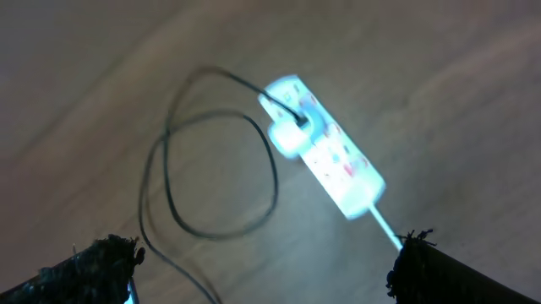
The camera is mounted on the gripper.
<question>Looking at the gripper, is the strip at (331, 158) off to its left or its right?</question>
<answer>right</answer>
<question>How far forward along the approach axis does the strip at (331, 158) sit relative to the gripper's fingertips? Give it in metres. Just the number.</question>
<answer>0.247</answer>
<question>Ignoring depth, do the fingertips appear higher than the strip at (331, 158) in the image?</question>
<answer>no</answer>
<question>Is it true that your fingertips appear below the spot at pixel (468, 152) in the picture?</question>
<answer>yes</answer>
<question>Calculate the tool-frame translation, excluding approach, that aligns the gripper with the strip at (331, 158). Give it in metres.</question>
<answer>right 0.080 / down 0.084</answer>
